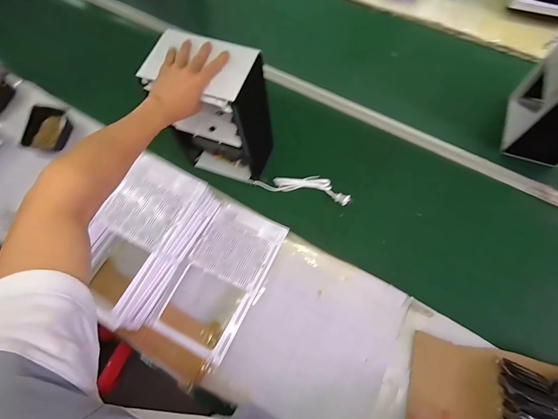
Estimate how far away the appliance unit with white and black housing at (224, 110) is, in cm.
73.9
